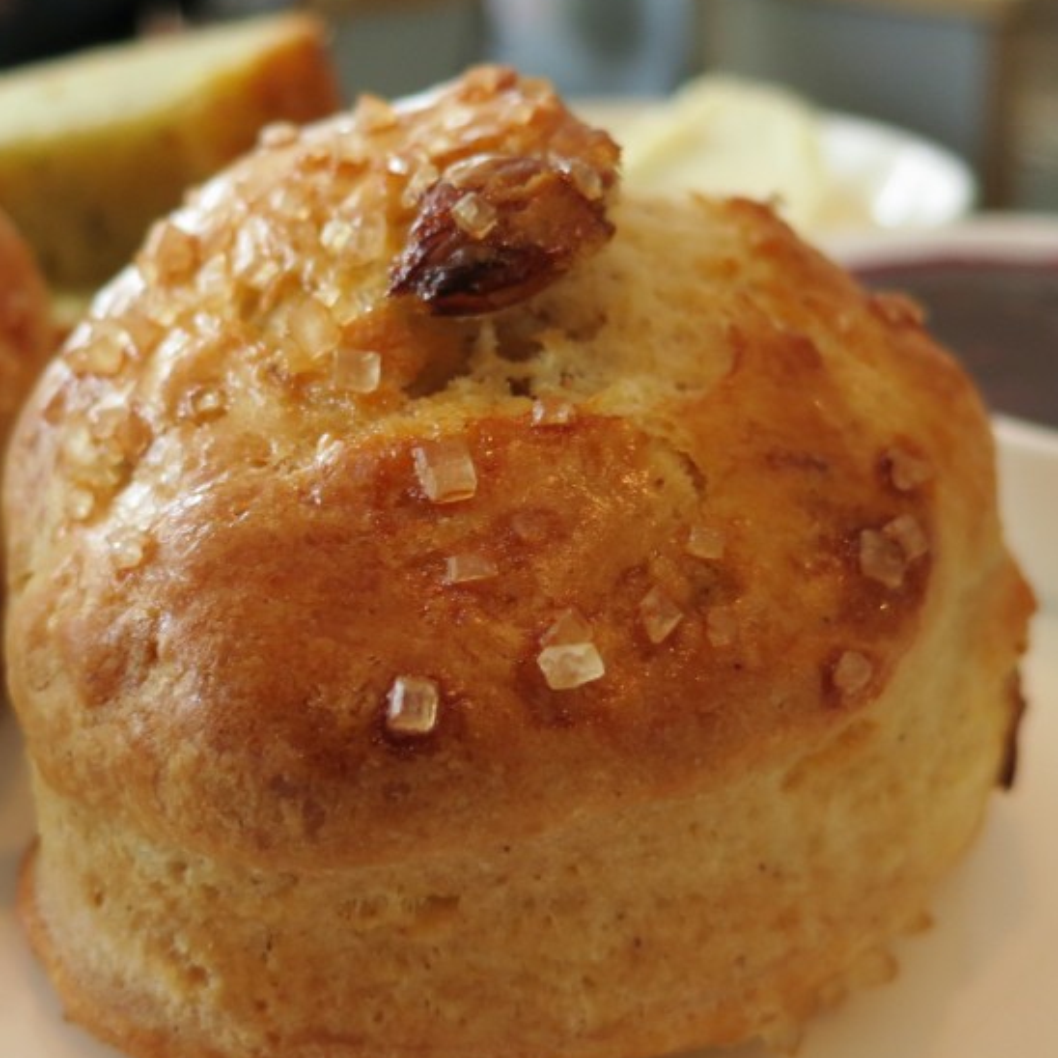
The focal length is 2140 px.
- lens-to-raisin scone at (495, 616) distance: 0.12 m
- lens-to-pixel (535, 199) distance: 0.13 m
- Euclidean distance pixel (209, 649) to pixel (856, 804): 0.04 m
